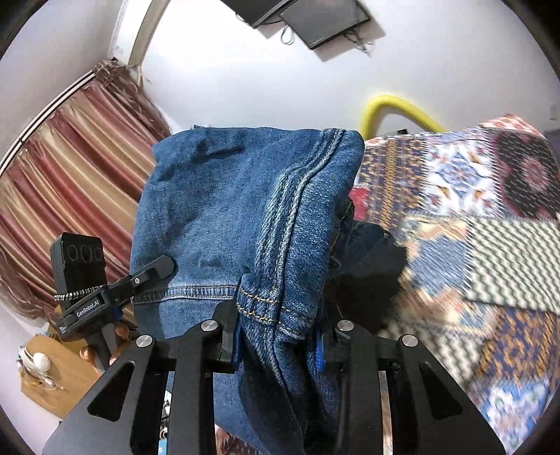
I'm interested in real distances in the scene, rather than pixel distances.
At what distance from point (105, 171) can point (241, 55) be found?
132.5cm

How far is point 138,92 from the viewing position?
1403 millimetres

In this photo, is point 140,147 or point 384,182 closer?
point 384,182

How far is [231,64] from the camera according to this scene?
1.144 m

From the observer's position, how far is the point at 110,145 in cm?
129.2

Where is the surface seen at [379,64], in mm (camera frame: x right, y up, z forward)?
(566, 886, 785)

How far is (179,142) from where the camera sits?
0.162 m

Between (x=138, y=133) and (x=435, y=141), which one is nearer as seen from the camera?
(x=435, y=141)

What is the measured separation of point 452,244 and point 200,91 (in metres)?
1.883

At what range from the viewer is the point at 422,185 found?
1.281 feet

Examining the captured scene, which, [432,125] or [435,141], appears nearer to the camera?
[435,141]

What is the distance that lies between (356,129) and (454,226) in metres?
1.151

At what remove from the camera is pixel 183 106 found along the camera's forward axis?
164.0 cm

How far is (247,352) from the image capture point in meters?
0.077

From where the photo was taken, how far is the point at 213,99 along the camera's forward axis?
1.473 meters

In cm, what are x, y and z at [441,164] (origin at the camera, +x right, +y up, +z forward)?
(38.5, 15.4, 36.5)

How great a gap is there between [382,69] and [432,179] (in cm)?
89.5

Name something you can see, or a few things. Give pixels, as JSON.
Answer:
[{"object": "jeans", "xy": [245, 209]}]
